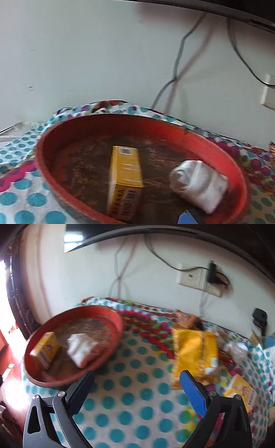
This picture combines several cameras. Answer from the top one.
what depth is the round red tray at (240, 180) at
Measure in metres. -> 0.316
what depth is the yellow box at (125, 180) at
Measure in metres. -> 0.226
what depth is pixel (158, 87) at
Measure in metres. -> 0.628
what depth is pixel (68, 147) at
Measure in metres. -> 0.366
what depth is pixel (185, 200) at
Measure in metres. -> 0.294
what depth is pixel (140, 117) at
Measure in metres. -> 0.485
